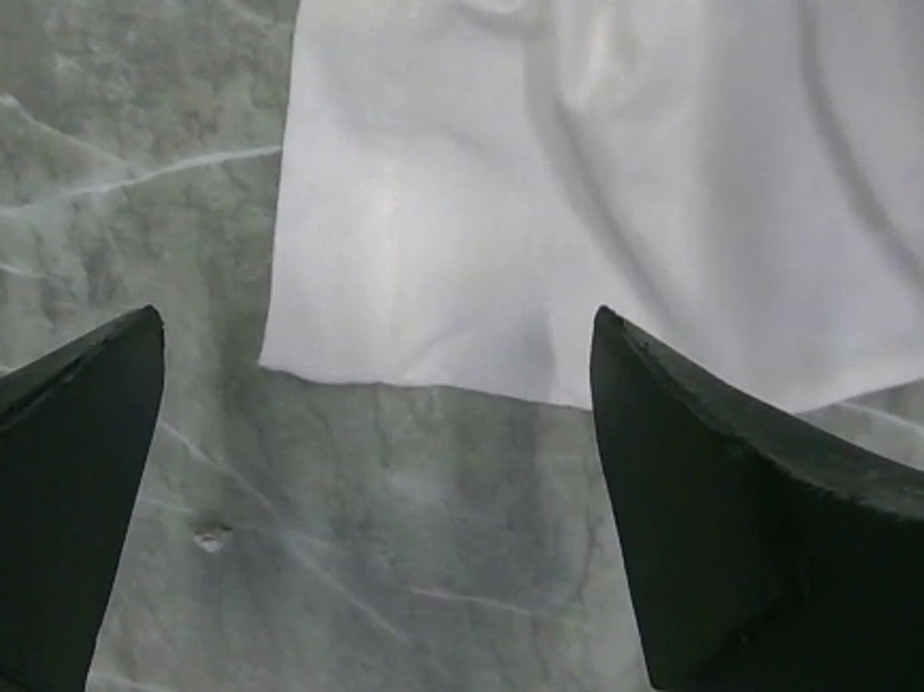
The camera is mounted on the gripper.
### Is the white cloth at (x=680, y=35) beyond where the jaws end up after a 8 centimetres advance along their pointing direction?
No

### is the white cloth at (x=680, y=35) more right than the gripper fingers
Yes

